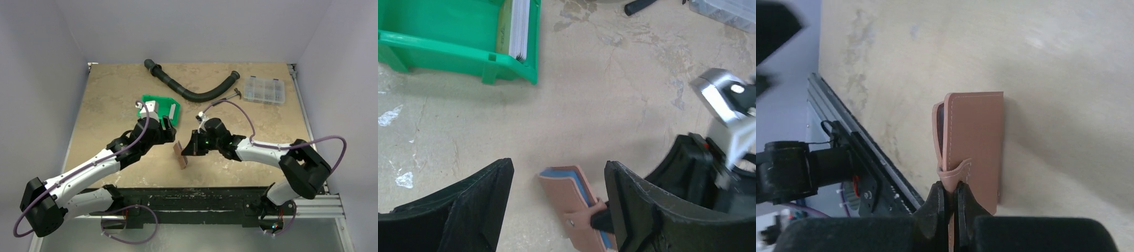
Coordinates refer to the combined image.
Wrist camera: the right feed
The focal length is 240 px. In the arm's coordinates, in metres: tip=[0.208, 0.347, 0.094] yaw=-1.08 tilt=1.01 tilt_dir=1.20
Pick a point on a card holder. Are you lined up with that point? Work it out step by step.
Card holder: at (975, 140)
Going straight down, the gripper lands at: (978, 170)
Error right in the image ≈ -0.001 m
Error up in the image ≈ 0.021 m
Image right, in the arm's axes = (cos(yaw), sin(yaw)) = (cos(-1.08), sin(-1.08)) = (0.471, -0.882)
Image up, in the arm's axes = (-sin(yaw), cos(yaw)) = (0.882, 0.471)
Move = error right × image right + error up × image up = -0.001 × (0.471, -0.882) + 0.021 × (0.882, 0.471) = (0.018, 0.011) m
Target = tip + move = (0.208, 0.347) + (0.018, 0.011) = (0.226, 0.358) m
Distance to move = √(0.018² + 0.011²) = 0.021 m
Lined up (within 0.02 m)? 0.021 ≥ 0.02, so no
